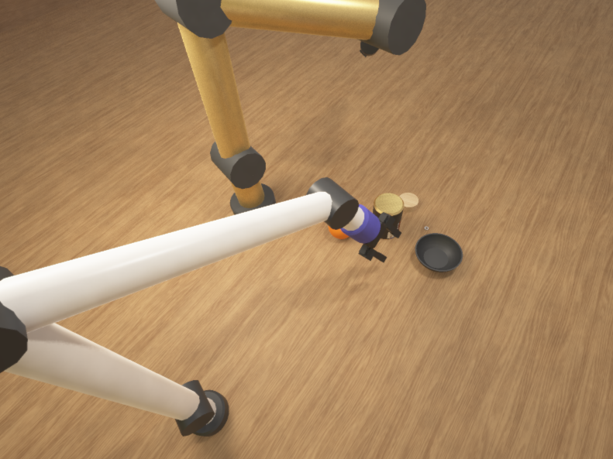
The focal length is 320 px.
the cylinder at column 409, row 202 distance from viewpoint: 88.5 centimetres
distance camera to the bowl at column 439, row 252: 80.4 centimetres
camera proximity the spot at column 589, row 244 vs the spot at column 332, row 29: The spot at column 332, row 29
